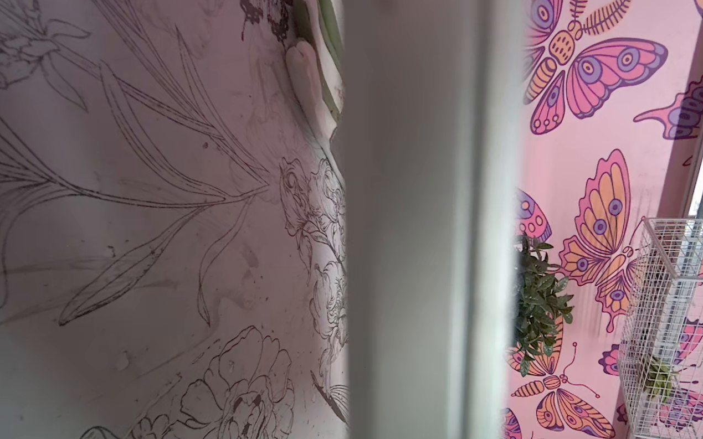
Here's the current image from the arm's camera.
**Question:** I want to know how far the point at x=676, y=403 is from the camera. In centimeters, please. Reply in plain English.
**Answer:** Maybe 61.7cm.

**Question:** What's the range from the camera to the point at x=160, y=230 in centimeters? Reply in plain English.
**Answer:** Depth: 18.1cm.

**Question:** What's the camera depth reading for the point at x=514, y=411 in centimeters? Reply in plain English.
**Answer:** Around 77.1cm.

